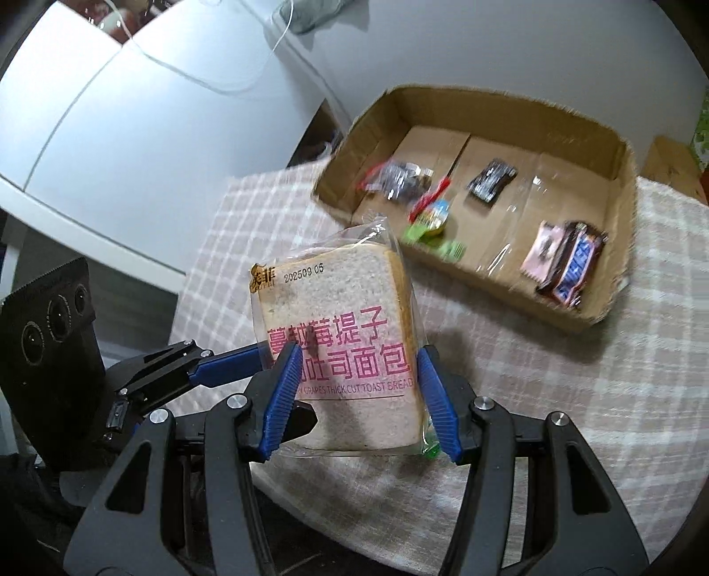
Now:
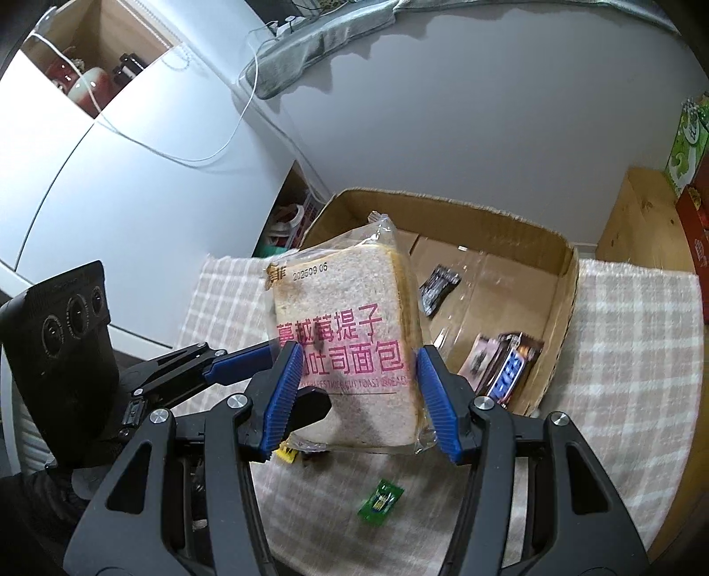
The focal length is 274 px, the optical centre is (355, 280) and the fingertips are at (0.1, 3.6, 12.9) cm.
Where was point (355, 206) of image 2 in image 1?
[404, 104]
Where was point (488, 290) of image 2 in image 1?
[546, 184]
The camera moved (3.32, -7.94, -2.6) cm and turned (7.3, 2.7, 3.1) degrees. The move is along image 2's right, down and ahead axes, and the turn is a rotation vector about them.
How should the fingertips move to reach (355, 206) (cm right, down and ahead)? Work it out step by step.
In image 1: (404, 104)
Lens distortion: too large to triangulate
Estimated depth ≈ 31.2 cm
Right of the camera ≈ -0.1 cm
Down from the camera ≈ -8.6 cm
From the fingertips = (right, down, depth) - fingertips = (-0.1, -8.6, 31.2) - (0.1, 3.6, 12.9) = (-0.2, -12.2, 18.3) cm
Would closing now pinch that exact spot? no
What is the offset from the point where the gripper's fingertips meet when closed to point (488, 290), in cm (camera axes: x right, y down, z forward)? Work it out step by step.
In image 1: (546, 184)
Lens distortion: too large to triangulate
Estimated depth ≈ 23.4 cm
Right of the camera ≈ 12.4 cm
Down from the camera ≈ 1.0 cm
From the fingertips = (right, down, depth) - fingertips = (12.4, 1.0, 23.4) - (0.1, 3.6, 12.9) = (12.3, -2.6, 10.5) cm
Would closing now pinch that exact spot? no
